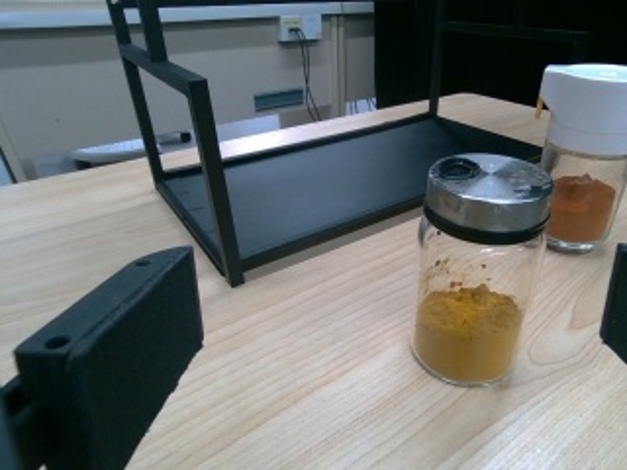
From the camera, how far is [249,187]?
0.50m

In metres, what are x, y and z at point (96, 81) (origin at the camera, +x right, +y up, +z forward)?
(-0.715, 0.512, 1.486)

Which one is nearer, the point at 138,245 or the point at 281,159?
the point at 138,245

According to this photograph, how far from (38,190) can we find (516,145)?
24.46 inches

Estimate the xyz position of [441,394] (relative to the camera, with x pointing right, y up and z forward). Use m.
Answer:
(0.076, -0.094, 0.244)

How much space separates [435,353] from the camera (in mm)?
245

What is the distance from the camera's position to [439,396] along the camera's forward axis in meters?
0.24

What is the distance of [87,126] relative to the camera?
153.2cm

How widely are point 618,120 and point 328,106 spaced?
5.882ft

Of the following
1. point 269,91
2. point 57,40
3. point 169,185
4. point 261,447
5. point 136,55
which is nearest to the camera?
point 261,447

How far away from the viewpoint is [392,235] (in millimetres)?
407

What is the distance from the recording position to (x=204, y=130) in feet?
0.95

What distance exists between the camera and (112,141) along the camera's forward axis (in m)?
1.60

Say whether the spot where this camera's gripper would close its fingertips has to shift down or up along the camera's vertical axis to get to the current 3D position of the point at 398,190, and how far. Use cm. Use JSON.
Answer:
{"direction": "up", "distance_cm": 5.7}

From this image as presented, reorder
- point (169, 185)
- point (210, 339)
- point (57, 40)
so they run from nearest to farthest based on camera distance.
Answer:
point (210, 339), point (169, 185), point (57, 40)

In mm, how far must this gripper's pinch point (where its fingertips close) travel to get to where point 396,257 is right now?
267

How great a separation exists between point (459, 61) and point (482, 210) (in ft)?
4.30

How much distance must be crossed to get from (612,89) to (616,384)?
20.8cm

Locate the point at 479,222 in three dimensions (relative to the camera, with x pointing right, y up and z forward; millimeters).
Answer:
(80, 6, 198)

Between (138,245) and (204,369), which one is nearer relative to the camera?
(204,369)

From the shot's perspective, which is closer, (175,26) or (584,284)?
(584,284)

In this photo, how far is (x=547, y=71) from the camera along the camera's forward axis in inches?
12.96

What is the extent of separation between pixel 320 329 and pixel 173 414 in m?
0.10

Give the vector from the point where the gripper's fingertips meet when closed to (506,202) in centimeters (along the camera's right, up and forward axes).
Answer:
(7.0, 2.3, 8.0)

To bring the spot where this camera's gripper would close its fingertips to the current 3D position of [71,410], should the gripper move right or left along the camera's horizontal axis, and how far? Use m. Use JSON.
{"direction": "left", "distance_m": 0.053}

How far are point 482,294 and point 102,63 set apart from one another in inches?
62.70

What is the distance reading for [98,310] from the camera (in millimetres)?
69
